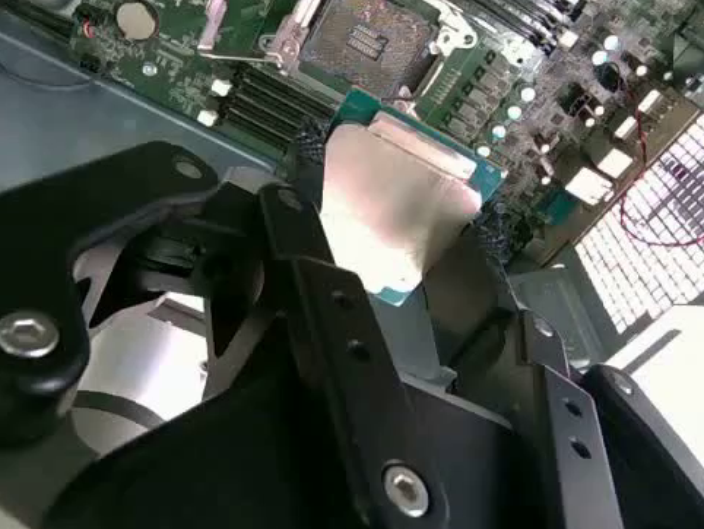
Q1. Give the depth of the spot at (285, 145) relative to the camera. Answer in millimeters.
A1. 346 mm

Q2. Depth check: which is nearer the camera, the spot at (360, 373) or the spot at (399, 5)?
A2. the spot at (360, 373)

Q3. Guess how far the spot at (517, 386) is from the lens. Answer in millimeters.
A3. 101 mm

Q4. Is the spot at (390, 287) more distant from the camera than 280 mm?
A4. no

Q5. Let me check the distance from the spot at (399, 5) to the spot at (390, 287). Answer in millimeters.
A5. 198 mm

Q6. Which one is more distant from the lens: the spot at (213, 234) or the spot at (136, 31)?
A6. the spot at (136, 31)

Q7. how far between the spot at (285, 145) and the spot at (517, 386)
Answer in millimeters.
A7. 270 mm

Q8. How far would I have to move to get from the spot at (136, 31) to the spot at (213, 234) in a straight line (millimeters)?
A8. 251 mm

